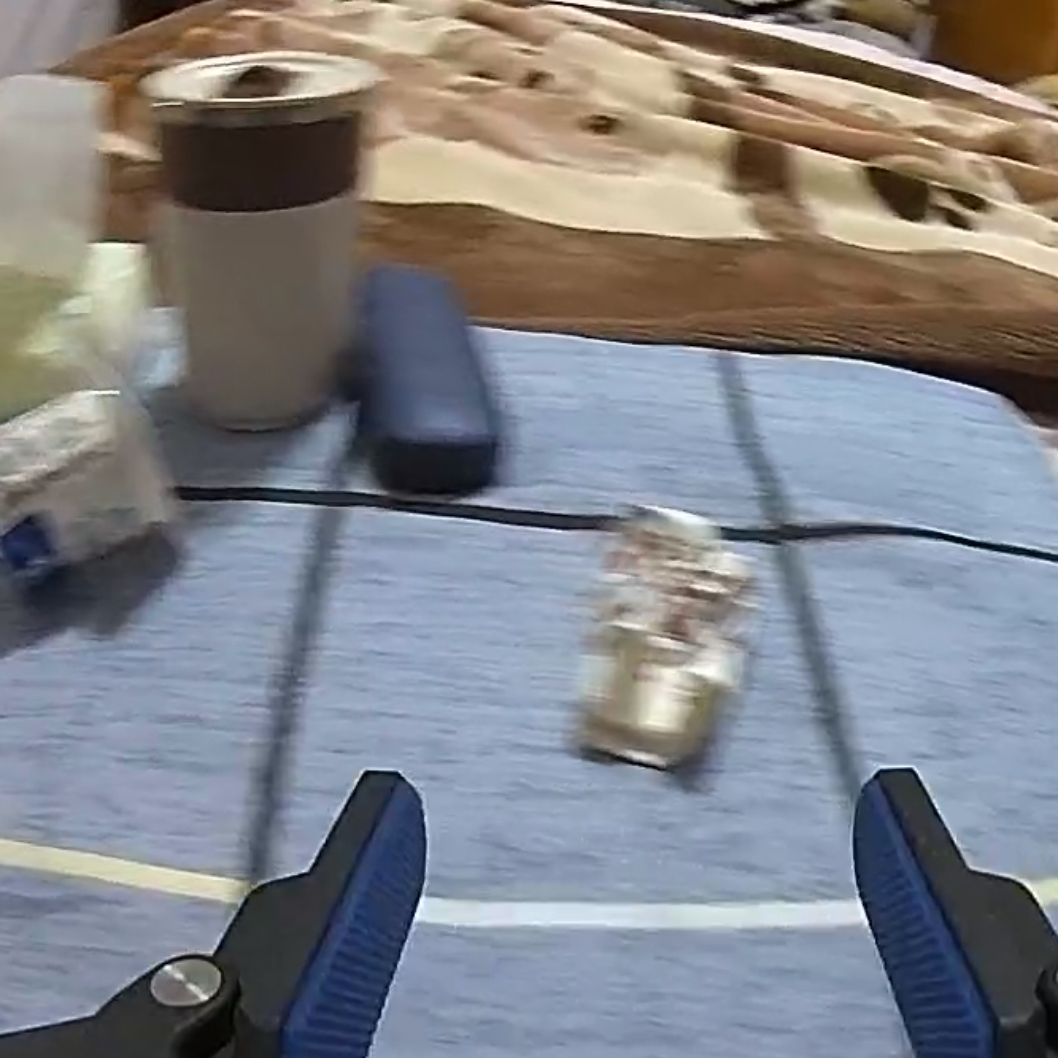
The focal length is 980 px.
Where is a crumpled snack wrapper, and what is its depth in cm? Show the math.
Location: (668, 636)
Endpoints: (594, 625), (746, 653)
Span in pixels = sqrt((746 - 594)**2 + (653 - 625)**2) = 155 px
Actual span ~ 4.3 cm
Distance from the camera = focal length * actual span / span in pixels = 980 * 4.3 / 155 = 27.2 cm
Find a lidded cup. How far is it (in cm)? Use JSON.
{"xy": [258, 235], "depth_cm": 30.8}
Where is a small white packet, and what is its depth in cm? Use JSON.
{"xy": [67, 485], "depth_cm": 25.1}
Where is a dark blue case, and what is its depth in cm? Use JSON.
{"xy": [424, 378], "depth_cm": 35.8}
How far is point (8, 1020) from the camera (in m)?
0.166
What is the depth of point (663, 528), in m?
0.301
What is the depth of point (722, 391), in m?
0.426
